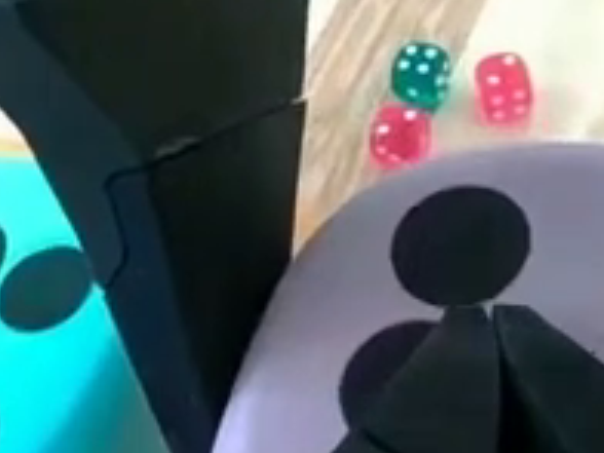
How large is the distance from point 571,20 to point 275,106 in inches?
7.27

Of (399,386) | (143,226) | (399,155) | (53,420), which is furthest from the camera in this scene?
(399,155)

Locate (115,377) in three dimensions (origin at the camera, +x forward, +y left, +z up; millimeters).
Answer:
(170, 30, -25)

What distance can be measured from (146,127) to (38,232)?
82mm

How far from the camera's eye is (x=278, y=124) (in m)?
0.135

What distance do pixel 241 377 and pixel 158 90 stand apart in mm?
37

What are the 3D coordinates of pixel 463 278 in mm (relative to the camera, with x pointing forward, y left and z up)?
(123, -20, -6)

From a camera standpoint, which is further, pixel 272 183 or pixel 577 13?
pixel 577 13

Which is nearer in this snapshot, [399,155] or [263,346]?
[263,346]

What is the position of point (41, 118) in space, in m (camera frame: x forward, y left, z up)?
(0.107, 0.027, 0.011)

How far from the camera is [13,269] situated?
0.181 metres

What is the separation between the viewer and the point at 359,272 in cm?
12.6

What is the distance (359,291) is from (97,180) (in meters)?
0.034

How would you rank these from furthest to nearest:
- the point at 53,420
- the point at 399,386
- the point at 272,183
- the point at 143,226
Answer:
1. the point at 53,420
2. the point at 272,183
3. the point at 143,226
4. the point at 399,386

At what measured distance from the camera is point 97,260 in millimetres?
117

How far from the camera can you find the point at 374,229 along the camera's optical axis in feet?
0.426

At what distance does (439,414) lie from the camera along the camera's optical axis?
0.077m

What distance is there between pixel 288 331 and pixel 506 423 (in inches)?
1.74

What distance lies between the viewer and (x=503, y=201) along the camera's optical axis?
0.129 meters

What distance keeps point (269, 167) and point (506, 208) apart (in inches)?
1.24

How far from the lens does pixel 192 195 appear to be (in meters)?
0.118

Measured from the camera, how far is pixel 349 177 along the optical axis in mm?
278
